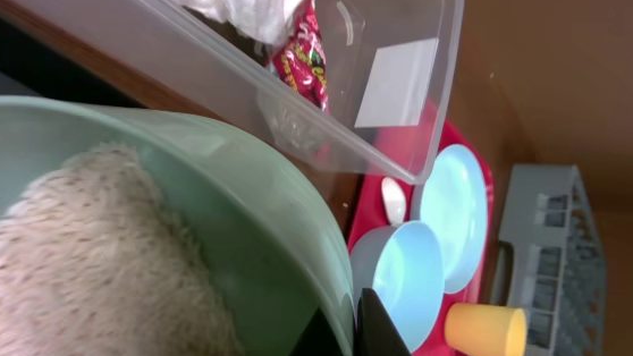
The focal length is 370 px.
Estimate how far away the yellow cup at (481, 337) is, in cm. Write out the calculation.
True size ≈ 9.7 cm
Opposite edges: (445, 333), (526, 342)
Apparent size = √((526 − 445)² + (342 − 333)²) = 81 px
Depth = focal length × true size / apparent size = 370 × 9.7 / 81 = 44.3 cm
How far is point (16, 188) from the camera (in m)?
0.098
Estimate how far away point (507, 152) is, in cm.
65.9
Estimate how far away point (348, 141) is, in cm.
19.7
